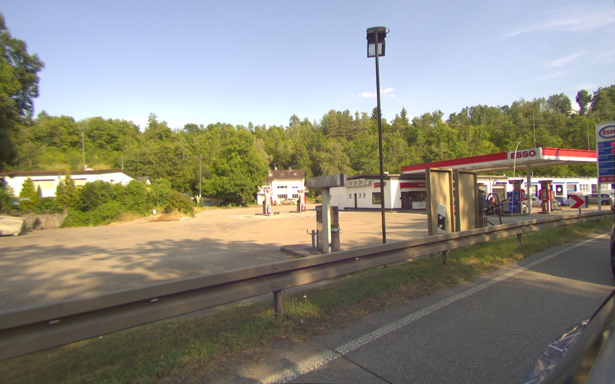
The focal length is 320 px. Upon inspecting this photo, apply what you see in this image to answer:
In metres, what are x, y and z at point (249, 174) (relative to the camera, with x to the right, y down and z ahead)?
(-11.87, -2.81, 69.24)

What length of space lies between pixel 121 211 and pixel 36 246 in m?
27.7

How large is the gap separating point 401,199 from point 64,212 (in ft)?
134

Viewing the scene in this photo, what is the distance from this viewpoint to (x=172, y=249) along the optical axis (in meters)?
12.5

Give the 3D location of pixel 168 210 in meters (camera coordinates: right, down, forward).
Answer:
(-15.71, 2.46, 37.10)

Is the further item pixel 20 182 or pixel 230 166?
pixel 230 166

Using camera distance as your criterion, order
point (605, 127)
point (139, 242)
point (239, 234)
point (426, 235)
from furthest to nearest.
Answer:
point (605, 127)
point (239, 234)
point (139, 242)
point (426, 235)

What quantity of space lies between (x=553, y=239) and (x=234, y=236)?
13.0m

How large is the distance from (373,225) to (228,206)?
159 feet

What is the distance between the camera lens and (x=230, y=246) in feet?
42.8

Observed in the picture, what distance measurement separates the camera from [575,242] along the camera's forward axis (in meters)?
9.07

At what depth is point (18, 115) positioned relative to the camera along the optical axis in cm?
2278

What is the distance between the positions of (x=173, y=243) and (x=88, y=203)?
106 ft

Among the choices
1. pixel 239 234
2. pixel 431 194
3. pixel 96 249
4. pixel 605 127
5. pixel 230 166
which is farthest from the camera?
pixel 230 166

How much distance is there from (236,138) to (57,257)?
2352 inches

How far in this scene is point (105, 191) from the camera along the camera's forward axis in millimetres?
41823

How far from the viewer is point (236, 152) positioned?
228ft

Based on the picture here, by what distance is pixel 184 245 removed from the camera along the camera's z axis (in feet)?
44.1

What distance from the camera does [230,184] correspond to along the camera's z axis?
65741 millimetres

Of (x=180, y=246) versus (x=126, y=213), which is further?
(x=126, y=213)

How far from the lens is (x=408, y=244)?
487 inches

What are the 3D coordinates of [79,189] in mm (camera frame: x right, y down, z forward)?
(-29699, 128, 42166)

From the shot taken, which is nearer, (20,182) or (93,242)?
(93,242)
